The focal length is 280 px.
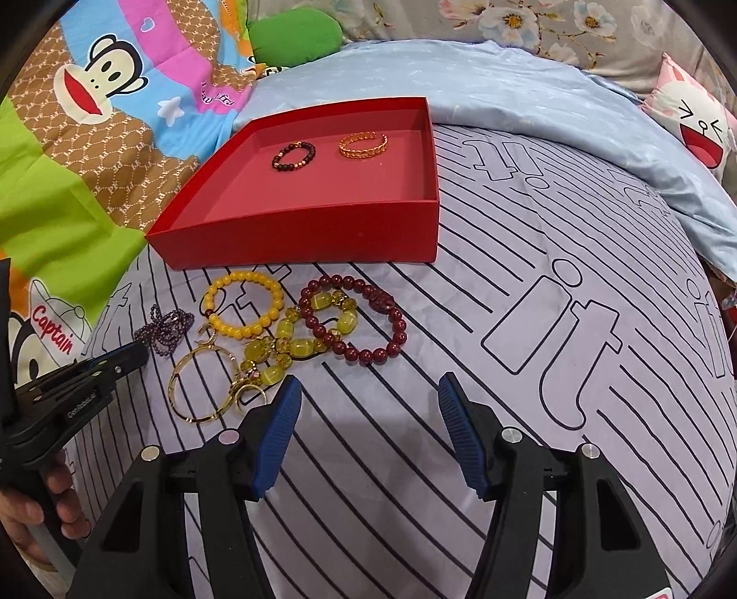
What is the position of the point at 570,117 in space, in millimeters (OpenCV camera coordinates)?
(303, -290, 275)

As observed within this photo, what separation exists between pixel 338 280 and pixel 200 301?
119mm

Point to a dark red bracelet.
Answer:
(368, 357)

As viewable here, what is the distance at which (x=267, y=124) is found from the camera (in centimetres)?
31.8

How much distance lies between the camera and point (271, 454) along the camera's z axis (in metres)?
0.08

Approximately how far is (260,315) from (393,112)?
293mm

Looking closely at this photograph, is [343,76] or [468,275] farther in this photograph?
[343,76]

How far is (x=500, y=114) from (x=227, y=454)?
1.372ft

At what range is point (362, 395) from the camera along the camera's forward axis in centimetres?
15.0

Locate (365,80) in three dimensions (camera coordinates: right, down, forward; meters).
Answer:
(-0.007, -0.407, 0.386)

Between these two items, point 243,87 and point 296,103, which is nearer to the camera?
point 296,103

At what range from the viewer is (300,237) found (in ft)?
0.59

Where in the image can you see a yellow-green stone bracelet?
[300,346]

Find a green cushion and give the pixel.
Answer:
(295, 36)

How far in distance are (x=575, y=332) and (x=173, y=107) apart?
612 mm

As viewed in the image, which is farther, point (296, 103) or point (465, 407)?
point (296, 103)

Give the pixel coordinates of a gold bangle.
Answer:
(176, 372)

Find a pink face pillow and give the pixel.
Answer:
(700, 124)

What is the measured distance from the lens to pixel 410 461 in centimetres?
12.7

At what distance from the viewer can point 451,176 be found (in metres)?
0.25

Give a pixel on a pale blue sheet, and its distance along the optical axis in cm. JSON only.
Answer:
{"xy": [506, 83], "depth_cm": 36.1}

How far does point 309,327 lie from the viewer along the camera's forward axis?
164mm

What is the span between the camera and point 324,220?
0.539ft
